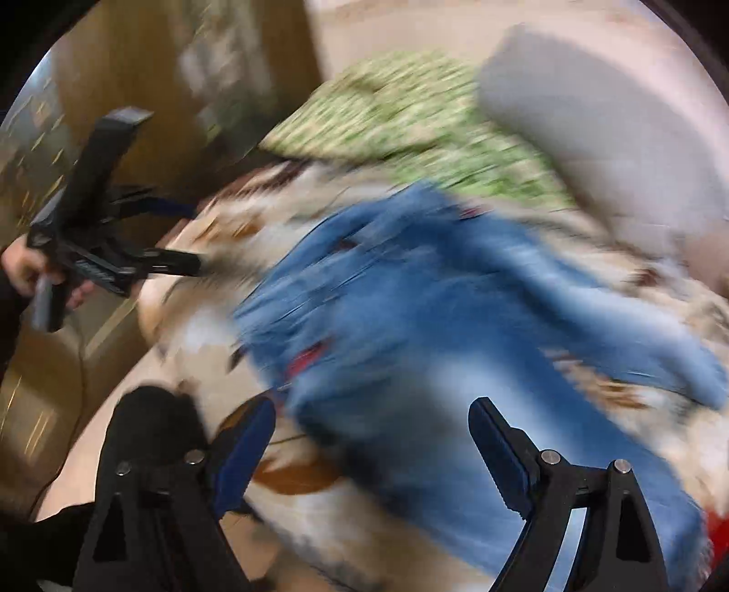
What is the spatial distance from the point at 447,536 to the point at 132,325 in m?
0.589

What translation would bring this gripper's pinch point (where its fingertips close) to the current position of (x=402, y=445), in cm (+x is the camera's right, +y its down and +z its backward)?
(2.4, 5.5, -6.1)

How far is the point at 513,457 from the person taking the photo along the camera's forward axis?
0.227 feet

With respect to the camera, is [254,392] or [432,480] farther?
[254,392]

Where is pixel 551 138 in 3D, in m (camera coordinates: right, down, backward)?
(0.323, -0.321, -0.335)

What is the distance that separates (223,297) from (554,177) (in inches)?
22.91

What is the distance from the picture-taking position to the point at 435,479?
0.171m

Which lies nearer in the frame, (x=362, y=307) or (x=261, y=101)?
(x=362, y=307)

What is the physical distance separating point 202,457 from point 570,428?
0.229m

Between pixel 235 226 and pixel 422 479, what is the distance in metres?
0.472

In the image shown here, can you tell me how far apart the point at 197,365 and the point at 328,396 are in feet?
0.603

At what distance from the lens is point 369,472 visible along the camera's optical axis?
19.0 centimetres

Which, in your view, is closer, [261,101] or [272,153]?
[272,153]

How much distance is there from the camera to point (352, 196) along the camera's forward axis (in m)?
0.453

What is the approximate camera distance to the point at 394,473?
7.14 inches

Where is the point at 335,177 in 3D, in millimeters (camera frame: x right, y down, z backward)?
(-65, -277, -491)

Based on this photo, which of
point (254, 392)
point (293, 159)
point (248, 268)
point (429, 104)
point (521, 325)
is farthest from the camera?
point (293, 159)

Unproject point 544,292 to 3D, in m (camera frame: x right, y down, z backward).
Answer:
(0.156, -0.025, -0.214)

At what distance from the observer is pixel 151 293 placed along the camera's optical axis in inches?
15.26

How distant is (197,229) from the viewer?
46.2 cm

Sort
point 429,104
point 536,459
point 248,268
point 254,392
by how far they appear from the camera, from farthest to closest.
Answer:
point 429,104 → point 248,268 → point 254,392 → point 536,459

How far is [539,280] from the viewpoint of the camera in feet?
0.711

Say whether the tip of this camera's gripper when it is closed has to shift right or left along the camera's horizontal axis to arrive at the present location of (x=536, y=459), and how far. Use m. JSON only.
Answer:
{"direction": "right", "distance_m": 0.049}

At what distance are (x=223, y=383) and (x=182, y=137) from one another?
915 millimetres

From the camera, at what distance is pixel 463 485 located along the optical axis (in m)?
0.166

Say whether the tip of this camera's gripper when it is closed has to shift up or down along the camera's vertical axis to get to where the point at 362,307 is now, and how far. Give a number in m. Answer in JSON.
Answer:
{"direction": "up", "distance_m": 0.049}

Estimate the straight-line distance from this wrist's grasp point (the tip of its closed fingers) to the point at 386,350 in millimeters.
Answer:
104
